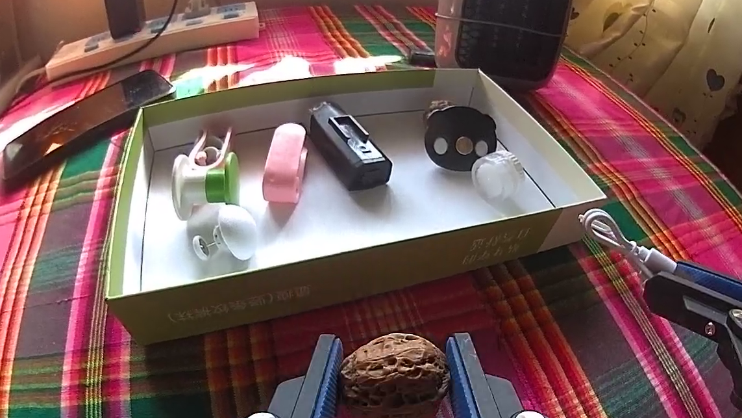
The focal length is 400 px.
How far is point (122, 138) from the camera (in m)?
0.24
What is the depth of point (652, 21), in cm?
55.5
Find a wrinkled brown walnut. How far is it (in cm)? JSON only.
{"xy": [395, 379], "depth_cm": 10.1}
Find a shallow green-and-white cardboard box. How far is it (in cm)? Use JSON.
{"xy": [289, 303], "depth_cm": 15.8}
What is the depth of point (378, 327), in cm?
17.0
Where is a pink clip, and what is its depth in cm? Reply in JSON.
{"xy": [284, 163], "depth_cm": 19.7}
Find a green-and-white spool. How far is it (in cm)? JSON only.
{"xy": [205, 186], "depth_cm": 17.9}
